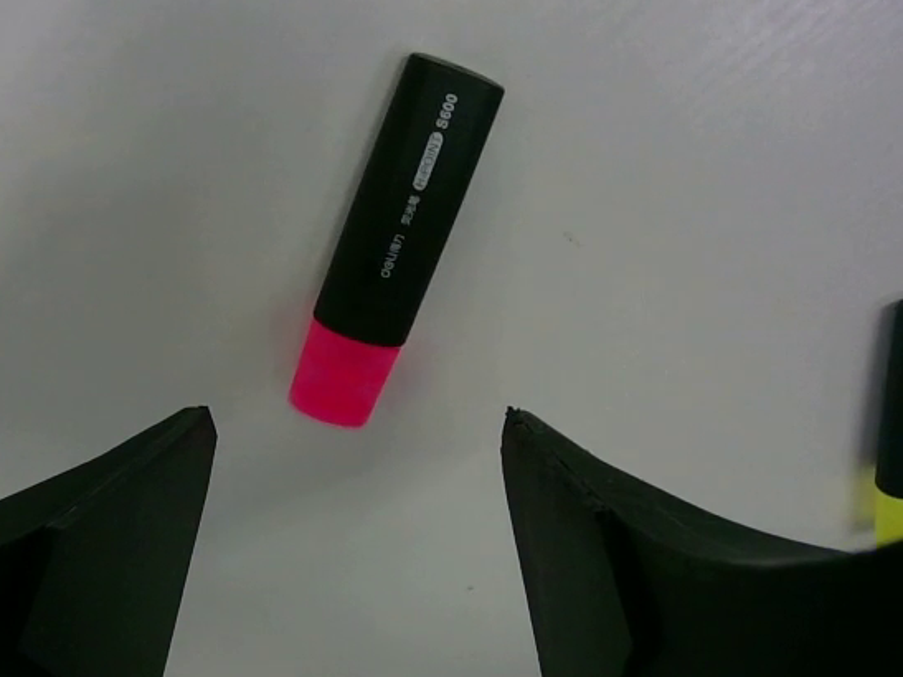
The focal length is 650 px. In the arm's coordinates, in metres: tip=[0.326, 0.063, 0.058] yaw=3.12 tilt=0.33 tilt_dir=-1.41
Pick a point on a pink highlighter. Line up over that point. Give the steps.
Pink highlighter: at (443, 108)
Going straight down, the gripper lands at: (363, 345)
Offset right in the picture ≈ 0.020 m
Offset up in the picture ≈ 0.062 m
Picture right, in the arm's axes = (cos(yaw), sin(yaw)) = (cos(3.12), sin(3.12)) = (-1.000, 0.022)
Picture up, in the arm's axes = (-sin(yaw), cos(yaw)) = (-0.022, -1.000)
Move = offset right · picture right + offset up · picture up = 0.020 · (-1.000, 0.022) + 0.062 · (-0.022, -1.000) = (-0.021, -0.062) m
Target = tip + move = (0.326, 0.063) + (-0.021, -0.062) = (0.305, 0.001) m
Distance to move = √((-0.021)² + (-0.062)²) = 0.065 m
Lined up to begin with (within 0.02 m)? 0.065 ≥ 0.02, so no
